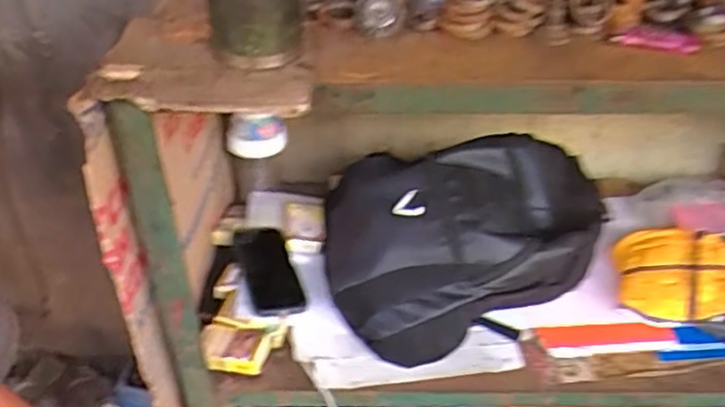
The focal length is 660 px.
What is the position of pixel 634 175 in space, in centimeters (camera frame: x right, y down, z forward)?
(56.2, -5.8, 136.1)

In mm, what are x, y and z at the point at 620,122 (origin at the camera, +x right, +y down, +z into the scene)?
(482, -151, 1226)

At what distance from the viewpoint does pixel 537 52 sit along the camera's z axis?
65.6cm

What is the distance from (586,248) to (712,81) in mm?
310

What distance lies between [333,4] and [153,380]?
19.04 inches

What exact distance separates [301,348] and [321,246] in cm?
18.6

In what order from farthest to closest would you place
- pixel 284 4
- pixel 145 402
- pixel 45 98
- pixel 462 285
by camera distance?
pixel 145 402, pixel 45 98, pixel 462 285, pixel 284 4

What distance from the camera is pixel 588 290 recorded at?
0.936 metres

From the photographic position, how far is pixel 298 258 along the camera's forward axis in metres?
1.017

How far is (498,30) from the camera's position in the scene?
2.177ft

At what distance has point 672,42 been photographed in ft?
2.113

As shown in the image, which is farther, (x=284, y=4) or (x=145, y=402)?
(x=145, y=402)

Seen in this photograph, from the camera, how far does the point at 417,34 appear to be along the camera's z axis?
65.6cm

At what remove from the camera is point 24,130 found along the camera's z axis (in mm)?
1213

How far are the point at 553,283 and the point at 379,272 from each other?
223 mm

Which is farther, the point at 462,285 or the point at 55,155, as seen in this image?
the point at 55,155

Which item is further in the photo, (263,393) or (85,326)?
(85,326)

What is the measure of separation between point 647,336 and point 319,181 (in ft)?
2.085

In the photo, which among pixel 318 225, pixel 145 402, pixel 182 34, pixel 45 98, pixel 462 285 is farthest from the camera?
pixel 145 402

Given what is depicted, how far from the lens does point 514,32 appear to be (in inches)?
26.26

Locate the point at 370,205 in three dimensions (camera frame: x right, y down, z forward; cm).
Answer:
(1.0, 0.3, 89.7)

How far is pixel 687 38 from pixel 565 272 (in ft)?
1.063

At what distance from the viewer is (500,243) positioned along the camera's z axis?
818 mm
